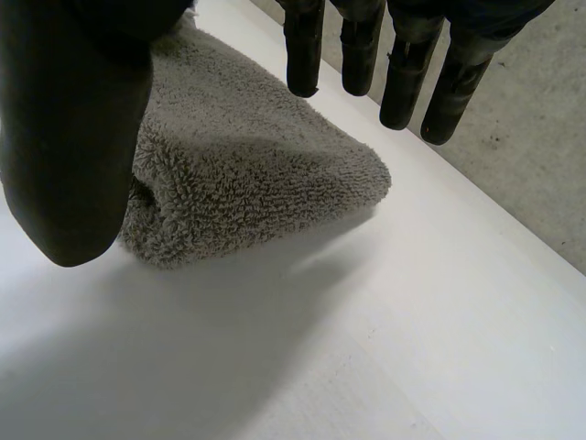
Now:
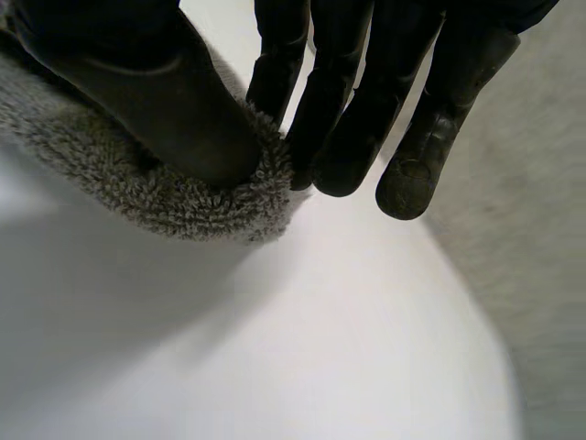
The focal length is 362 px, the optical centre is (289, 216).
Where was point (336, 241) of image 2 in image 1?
[460, 285]
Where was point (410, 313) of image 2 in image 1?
[569, 350]
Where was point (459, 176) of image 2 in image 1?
[572, 182]
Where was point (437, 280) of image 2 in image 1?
[584, 304]
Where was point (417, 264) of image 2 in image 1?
[554, 291]
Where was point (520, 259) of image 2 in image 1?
out of view
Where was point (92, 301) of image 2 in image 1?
[246, 404]
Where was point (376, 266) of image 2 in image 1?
[511, 303]
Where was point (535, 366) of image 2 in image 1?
out of view
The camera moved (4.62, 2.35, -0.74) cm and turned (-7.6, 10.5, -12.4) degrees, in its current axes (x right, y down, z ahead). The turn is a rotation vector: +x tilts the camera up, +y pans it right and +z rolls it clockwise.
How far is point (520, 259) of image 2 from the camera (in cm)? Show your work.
Match in image 1: out of view, so can't triangulate
Estimated depth: about 60.1 cm
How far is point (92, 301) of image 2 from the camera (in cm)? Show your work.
Match in image 1: (246, 404)
Lens distortion: small
With the camera's turn undone = (246, 404) rotated by (7.6, -10.5, 12.4) degrees = (147, 334)
Shift in x = 147 - 92 = 55 px
Pixels from centre = 147 - 289 = -142 px
Depth = (focal length * move right - pixels from centre * move ahead) / shift = (362 * 4.62 - (-142) * (-0.74)) / 55 = (1672.44 - 105.08) / 55 = 1567.36 / 55 = 28.5 cm
